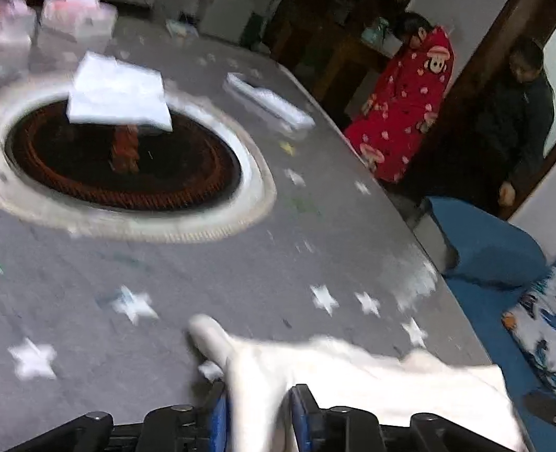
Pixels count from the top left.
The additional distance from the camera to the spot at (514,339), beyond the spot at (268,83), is 37.3 cm.
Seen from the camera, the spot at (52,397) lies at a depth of 14.6 cm.
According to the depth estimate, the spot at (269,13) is 421.3 cm from the camera.
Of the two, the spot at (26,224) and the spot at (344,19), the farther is the spot at (344,19).
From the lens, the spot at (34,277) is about 19.2 cm away.
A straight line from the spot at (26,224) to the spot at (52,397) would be 12.6 cm long.
